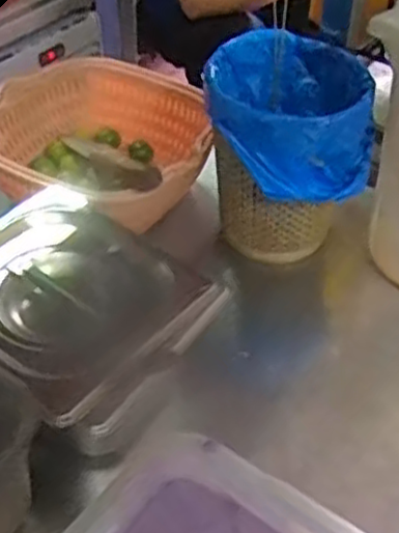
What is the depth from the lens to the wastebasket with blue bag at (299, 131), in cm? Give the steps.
Edge pixels: (282, 29), (282, 264)
Actual size across the view ≈ 21.8 cm
Apparent size = 264 - 29 = 235 px
Focal length ≈ 750 px
Depth = focal length · actual size / apparent size = 750 · 21.8 / 235 = 69.6 cm
